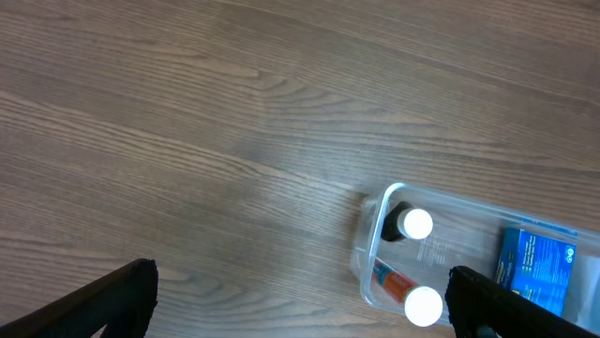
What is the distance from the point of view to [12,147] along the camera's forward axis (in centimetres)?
38.0

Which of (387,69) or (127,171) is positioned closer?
(127,171)

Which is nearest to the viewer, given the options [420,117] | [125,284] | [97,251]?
[125,284]

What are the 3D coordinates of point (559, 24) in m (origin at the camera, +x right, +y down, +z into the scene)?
(0.402, -0.226, 0.470)

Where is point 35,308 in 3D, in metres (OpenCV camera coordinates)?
(-0.322, 0.167, 0.364)

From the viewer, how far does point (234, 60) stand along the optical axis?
0.417 meters

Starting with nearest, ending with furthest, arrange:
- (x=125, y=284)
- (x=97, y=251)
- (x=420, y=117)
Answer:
(x=125, y=284), (x=97, y=251), (x=420, y=117)

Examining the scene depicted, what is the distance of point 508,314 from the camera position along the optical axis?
68 mm

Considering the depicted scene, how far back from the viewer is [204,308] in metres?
0.383

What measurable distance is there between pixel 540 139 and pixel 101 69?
0.629m

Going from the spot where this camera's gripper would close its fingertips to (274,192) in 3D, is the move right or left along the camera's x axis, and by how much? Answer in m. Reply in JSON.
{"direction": "left", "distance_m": 0.035}

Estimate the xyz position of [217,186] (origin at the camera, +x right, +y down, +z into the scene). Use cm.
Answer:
(-10.9, 2.2, 39.9)

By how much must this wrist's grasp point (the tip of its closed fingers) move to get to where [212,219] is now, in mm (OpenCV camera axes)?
(-114, 30, 299)

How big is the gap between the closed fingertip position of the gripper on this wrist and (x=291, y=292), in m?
0.325

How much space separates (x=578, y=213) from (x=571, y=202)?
0.019 meters

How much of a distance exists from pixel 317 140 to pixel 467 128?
22.1 centimetres

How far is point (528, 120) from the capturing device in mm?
450

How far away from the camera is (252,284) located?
15.39 inches

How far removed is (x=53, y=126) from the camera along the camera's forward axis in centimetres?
38.7

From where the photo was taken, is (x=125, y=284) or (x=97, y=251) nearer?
(x=125, y=284)

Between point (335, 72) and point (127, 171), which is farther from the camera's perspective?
point (335, 72)

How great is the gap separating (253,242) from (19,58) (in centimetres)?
38.6

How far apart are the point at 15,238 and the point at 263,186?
1.015 feet

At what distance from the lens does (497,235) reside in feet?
1.405

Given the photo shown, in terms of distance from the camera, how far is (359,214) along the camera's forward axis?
0.413 metres

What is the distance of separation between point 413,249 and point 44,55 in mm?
554

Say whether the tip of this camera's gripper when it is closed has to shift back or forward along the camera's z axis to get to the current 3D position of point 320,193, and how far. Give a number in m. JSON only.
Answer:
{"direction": "forward", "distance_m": 0.315}
